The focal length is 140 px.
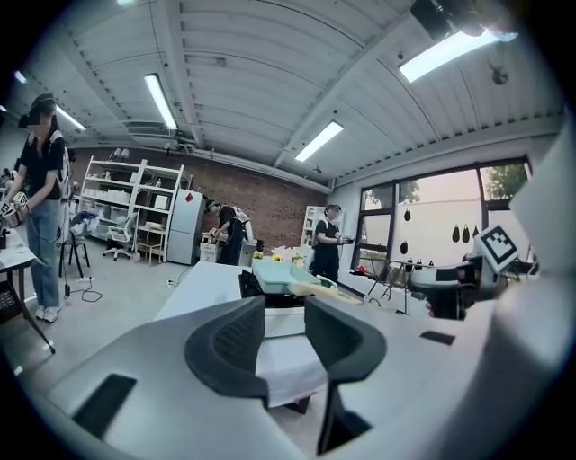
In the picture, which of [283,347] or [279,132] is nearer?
[283,347]

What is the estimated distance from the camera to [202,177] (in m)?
2.950

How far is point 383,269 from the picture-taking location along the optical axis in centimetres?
237.4

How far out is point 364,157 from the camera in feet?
8.352

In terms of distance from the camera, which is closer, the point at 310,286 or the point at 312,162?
the point at 310,286

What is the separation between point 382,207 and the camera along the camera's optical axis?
2.800 meters

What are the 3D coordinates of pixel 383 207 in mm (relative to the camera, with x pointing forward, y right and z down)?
(2758, 2243, -525)

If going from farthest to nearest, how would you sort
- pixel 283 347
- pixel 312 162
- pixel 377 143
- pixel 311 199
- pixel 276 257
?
pixel 311 199
pixel 312 162
pixel 377 143
pixel 276 257
pixel 283 347

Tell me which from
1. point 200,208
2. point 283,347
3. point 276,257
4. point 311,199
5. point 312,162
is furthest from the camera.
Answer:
point 311,199

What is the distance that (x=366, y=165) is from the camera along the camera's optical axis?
2813mm

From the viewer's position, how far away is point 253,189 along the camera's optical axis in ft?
11.264

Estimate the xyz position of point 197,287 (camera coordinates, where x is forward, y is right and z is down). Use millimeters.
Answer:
(455, -352, 227)

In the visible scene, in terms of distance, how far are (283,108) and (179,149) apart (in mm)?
2762

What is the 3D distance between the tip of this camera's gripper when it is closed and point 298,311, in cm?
22.4

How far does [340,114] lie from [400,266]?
275.9cm

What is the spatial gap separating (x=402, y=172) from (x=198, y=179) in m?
4.653

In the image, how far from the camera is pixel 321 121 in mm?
1892

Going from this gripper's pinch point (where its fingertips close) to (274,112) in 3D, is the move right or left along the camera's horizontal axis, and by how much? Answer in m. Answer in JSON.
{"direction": "left", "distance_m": 0.230}

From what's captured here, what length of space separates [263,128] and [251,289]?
9.645 feet

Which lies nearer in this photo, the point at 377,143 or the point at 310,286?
the point at 310,286

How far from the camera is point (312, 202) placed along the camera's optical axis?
4.100 meters

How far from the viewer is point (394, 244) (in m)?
2.437

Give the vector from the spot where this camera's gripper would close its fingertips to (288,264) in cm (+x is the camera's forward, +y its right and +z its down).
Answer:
(41.3, -0.3, 8.1)

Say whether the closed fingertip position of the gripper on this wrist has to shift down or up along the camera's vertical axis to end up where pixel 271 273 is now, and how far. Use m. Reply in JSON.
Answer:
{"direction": "down", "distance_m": 0.101}

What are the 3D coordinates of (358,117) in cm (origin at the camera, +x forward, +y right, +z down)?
(159.7, 110.1, -175.6)

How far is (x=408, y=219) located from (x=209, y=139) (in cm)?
486.0

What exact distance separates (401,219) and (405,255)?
75.3cm
